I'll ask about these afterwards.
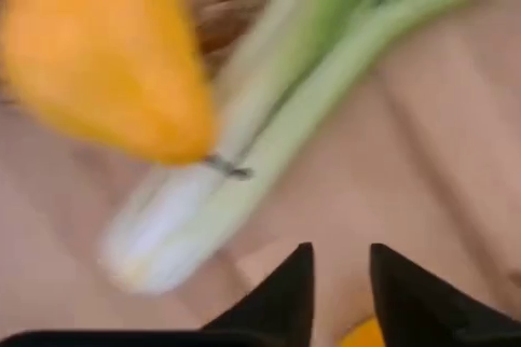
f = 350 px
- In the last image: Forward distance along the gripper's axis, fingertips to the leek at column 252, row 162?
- Approx. 110 millimeters.
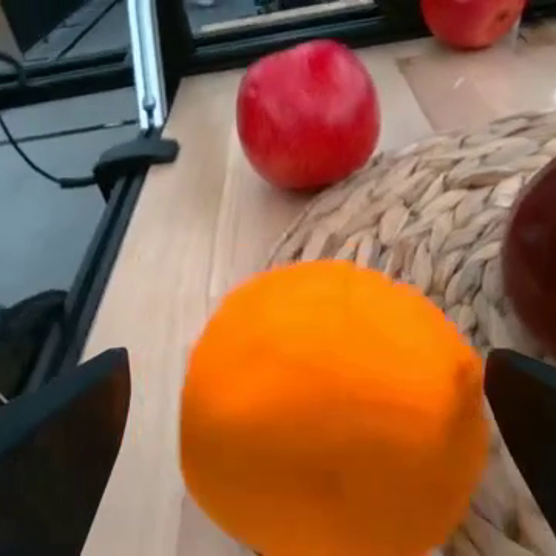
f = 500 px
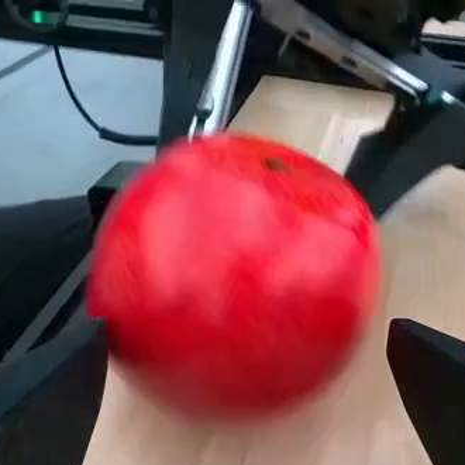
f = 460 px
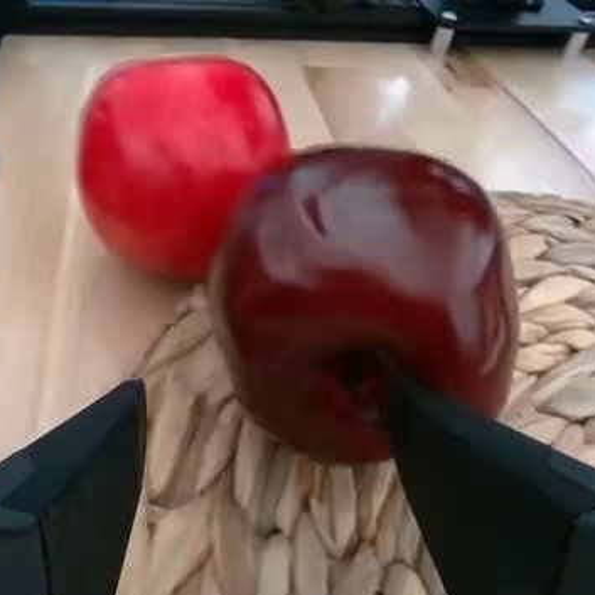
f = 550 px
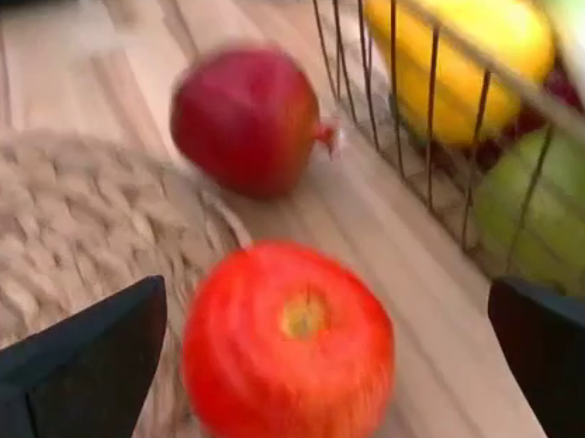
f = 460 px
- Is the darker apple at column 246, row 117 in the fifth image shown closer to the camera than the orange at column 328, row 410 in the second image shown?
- No.
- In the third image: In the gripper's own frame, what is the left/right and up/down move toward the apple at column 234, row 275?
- Left by 6 millimeters, then up by 18 millimeters.
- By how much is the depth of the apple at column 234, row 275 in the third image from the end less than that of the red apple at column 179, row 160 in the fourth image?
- 77 millimeters.
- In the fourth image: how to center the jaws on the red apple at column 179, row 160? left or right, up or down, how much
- Left by 25 millimeters, then up by 38 millimeters.
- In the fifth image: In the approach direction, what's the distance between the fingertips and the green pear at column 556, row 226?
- Approx. 71 millimeters.
